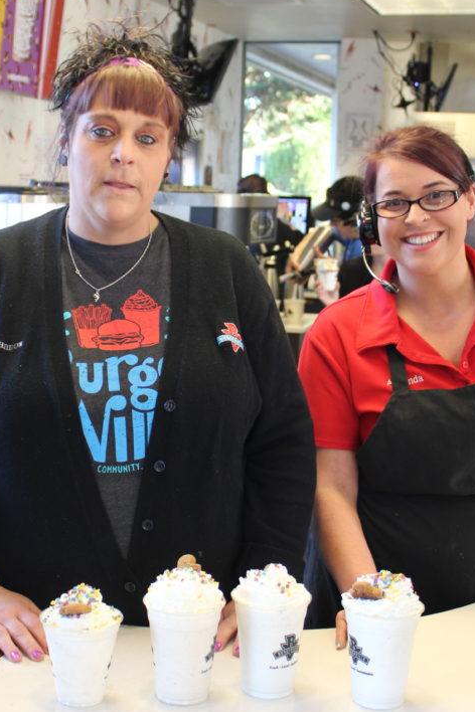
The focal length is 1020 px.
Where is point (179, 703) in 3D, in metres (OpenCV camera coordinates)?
(-0.07, 0.43, 1.28)

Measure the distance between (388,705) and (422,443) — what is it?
616mm

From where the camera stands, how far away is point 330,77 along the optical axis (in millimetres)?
10629

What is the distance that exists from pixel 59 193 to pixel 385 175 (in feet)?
4.91

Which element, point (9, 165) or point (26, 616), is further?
point (9, 165)

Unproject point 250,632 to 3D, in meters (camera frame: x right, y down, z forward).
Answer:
(0.02, 0.35, 1.29)

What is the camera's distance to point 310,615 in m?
2.06

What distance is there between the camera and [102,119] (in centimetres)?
161

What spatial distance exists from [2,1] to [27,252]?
12.8ft

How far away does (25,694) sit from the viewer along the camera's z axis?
129 centimetres

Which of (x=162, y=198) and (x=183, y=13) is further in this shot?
(x=183, y=13)

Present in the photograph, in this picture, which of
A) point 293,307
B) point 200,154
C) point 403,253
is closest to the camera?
point 403,253

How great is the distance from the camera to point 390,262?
6.54ft

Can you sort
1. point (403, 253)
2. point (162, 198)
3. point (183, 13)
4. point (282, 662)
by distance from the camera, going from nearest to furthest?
point (282, 662) → point (403, 253) → point (162, 198) → point (183, 13)

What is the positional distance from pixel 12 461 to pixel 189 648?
0.47 metres

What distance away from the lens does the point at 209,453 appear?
1.60 metres

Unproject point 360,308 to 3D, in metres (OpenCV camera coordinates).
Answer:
(0.23, -0.09, 1.94)

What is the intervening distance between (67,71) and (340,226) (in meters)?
4.01

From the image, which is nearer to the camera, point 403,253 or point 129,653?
point 129,653

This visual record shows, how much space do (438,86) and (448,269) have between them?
28.6 feet

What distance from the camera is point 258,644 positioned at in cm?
129

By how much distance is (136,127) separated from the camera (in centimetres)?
161

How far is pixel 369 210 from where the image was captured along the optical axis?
76.9 inches
